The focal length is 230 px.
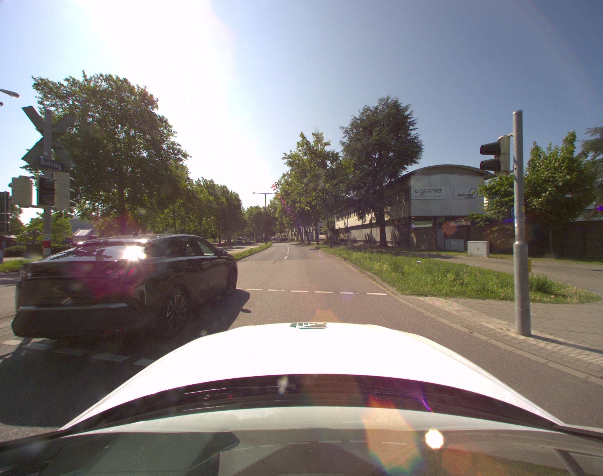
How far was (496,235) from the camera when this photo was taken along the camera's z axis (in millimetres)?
18389

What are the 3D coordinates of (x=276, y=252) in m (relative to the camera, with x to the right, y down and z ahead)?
(-2.68, 1.56, 24.57)

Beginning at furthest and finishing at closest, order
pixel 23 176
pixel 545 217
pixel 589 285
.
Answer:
pixel 545 217 > pixel 589 285 > pixel 23 176

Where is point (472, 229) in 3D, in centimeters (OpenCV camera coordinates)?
(1545, -72, 2016)

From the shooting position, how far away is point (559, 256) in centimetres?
1377

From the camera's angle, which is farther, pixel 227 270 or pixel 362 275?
pixel 362 275

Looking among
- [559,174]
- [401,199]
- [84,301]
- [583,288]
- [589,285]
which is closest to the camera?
[84,301]

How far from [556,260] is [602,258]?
438cm

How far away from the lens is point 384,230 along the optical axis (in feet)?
94.1

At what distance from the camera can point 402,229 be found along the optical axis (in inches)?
1144

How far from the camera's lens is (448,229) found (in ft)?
73.9

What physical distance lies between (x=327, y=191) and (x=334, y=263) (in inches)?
493

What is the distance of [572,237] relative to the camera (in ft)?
48.0

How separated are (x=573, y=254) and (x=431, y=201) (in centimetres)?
1279

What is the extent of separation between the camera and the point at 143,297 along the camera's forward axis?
289cm

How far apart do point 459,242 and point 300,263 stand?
680 inches

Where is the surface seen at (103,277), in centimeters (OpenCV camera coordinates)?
(-218, 43, 254)

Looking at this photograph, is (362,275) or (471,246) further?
(471,246)

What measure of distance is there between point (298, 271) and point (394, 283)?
4576mm

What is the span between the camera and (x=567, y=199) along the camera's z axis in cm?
1333

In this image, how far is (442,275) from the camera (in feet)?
21.5

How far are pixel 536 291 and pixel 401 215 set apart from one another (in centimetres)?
2452

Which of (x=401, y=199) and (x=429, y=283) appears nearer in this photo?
(x=429, y=283)
